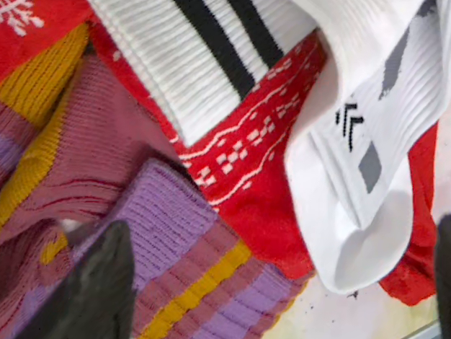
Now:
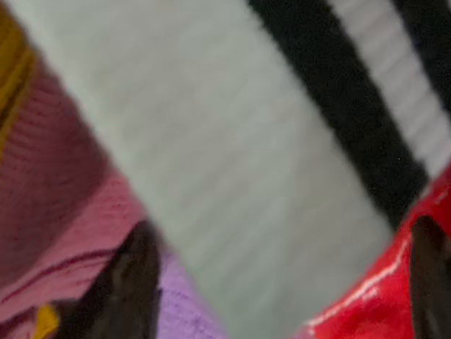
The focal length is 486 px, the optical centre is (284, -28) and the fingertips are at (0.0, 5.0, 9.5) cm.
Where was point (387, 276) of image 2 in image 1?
[257, 174]
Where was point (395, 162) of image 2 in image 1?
[239, 72]
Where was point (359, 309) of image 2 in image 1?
[241, 197]
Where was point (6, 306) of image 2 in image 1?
[46, 208]
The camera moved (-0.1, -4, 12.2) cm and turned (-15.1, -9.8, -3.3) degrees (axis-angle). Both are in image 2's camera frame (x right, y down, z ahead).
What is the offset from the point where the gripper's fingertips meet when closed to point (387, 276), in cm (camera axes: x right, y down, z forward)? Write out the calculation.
Same point in image 1: (257, 174)
Lens distortion: small
With the camera's turn undone = (257, 174) rotated by (15.1, 9.8, 3.3) degrees = (333, 37)
Disparity in y = 37 - 276 = -239 px
Pixels from centre = 37 - (-28) = 65 px
Depth = (focal length * move down - pixels from centre * move ahead) / disparity = (486 * (-4) - 65 * 12.2) / (-239) = (-1944 - 793) / (-239) = -2737 / (-239) = 11.5 cm
Right of the camera ~ 2.4 cm
Down from the camera ~ 6.8 cm
From the fingertips = (right, down, depth) - fingertips = (2.4, 6.8, 11.5) - (0.0, 5.0, 9.5) = (2.4, 1.8, 2.0) cm
Between the fingers? no
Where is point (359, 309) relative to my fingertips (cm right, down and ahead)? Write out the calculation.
Same point in image 1: (241, 197)
Lens distortion: small
With the camera's turn undone = (241, 197) rotated by (15.1, 9.8, 3.3) degrees = (317, 55)
Disparity in y = 55 - 309 = -254 px
Pixels from centre = 55 - (-28) = 83 px
Depth = (focal length * move down - pixels from centre * move ahead) / disparity = (486 * (-4) - 83 * 12.2) / (-254) = (-1944 - 1012.6) / (-254) = -2956.6 / (-254) = 11.6 cm
Right of the camera ~ 1.8 cm
Down from the camera ~ 7.5 cm
From the fingertips = (right, down, depth) - fingertips = (1.8, 7.5, 11.6) - (0.0, 5.0, 9.5) = (1.8, 2.5, 2.1) cm
Between the fingers? no
